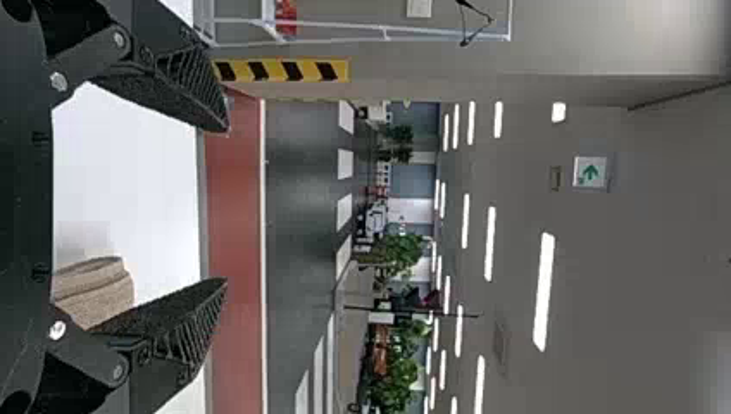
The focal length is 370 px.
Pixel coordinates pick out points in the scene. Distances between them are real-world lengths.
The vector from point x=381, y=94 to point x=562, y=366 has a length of three hundred five centimetres.
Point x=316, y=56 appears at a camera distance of one hundred ninety-eight centimetres.
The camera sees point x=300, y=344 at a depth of four hundred fifty-two centimetres.
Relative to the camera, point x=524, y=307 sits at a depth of four hundred sixty-four centimetres.
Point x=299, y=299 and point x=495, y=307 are three hundred thirty-one centimetres apart.
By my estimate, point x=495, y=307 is five hundred ninety-eight centimetres from the camera.
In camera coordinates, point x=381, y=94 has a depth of two hundred forty-six centimetres.
